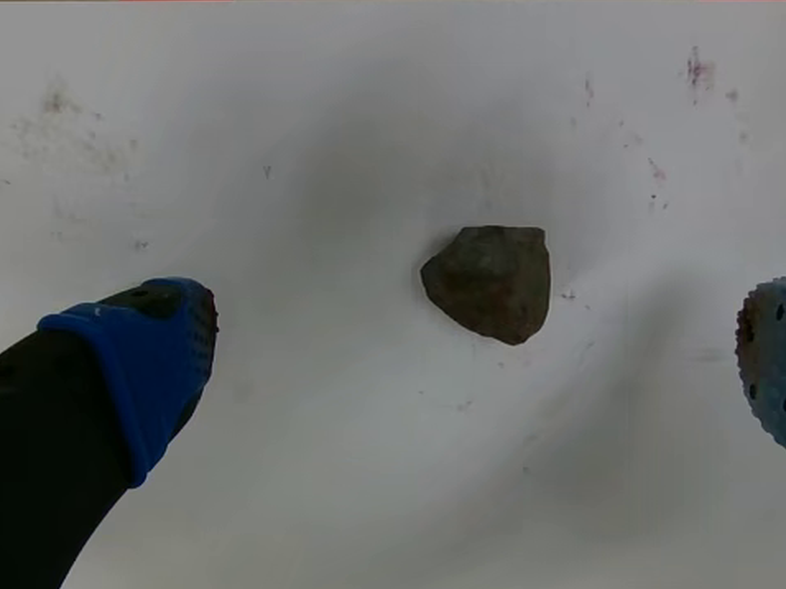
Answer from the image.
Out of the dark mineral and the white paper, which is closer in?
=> The dark mineral.
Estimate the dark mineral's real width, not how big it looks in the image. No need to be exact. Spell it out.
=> Twenty-five millimetres.
